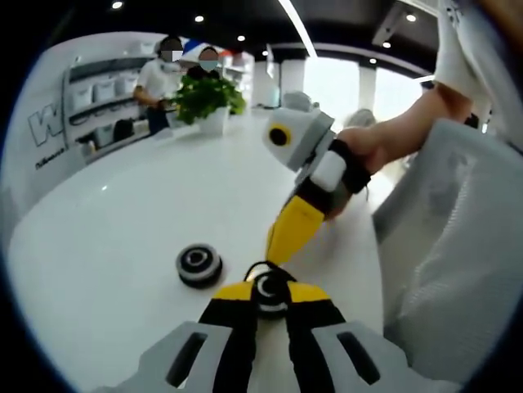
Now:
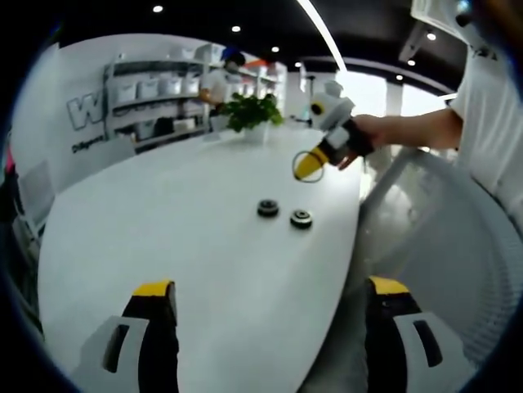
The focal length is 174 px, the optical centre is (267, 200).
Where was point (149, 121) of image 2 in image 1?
[108, 126]
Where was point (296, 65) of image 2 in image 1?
[263, 53]
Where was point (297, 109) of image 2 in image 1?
[265, 97]
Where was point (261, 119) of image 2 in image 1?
[218, 104]
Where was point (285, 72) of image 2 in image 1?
[252, 62]
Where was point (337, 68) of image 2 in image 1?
[307, 54]
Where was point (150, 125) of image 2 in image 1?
[109, 130]
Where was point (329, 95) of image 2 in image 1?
moved
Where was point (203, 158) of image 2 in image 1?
[142, 163]
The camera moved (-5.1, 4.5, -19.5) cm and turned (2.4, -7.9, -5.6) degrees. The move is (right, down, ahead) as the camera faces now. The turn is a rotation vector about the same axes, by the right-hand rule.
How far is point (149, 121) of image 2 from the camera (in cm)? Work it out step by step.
In image 1: (108, 126)
Lens distortion: too large to triangulate
Estimated depth ~ 174.4 cm
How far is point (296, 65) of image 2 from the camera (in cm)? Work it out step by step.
In image 1: (263, 53)
Lens distortion: too large to triangulate
Estimated depth ~ 414.7 cm
